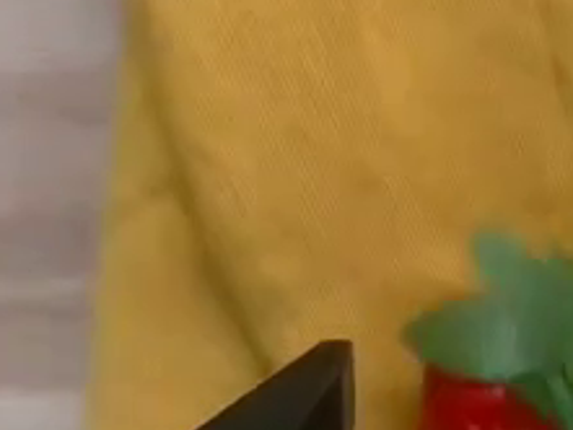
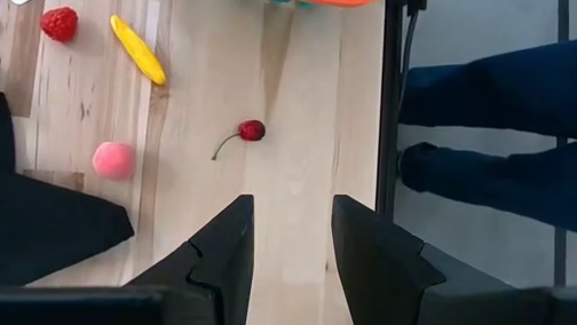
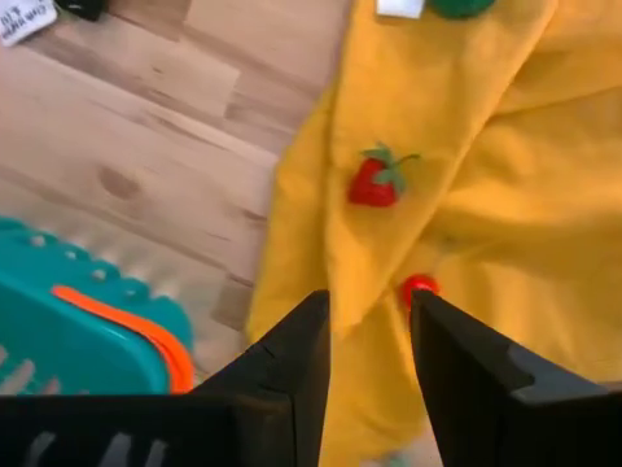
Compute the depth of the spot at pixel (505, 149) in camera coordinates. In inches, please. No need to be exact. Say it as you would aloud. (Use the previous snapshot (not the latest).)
sixty-one inches
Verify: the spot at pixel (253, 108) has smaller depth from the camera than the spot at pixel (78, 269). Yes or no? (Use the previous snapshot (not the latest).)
no
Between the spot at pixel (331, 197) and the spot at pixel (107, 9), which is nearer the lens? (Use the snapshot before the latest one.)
the spot at pixel (107, 9)
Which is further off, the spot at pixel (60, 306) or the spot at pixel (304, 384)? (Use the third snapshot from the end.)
the spot at pixel (60, 306)
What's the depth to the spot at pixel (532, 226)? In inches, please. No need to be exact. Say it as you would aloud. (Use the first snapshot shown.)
four inches
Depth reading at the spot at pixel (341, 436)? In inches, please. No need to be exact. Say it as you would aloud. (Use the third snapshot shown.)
twelve inches
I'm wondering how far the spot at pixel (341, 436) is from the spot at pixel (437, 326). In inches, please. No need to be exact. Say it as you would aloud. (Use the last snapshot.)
eleven inches
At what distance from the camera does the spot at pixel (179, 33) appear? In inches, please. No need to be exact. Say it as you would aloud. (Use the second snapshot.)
thirteen inches
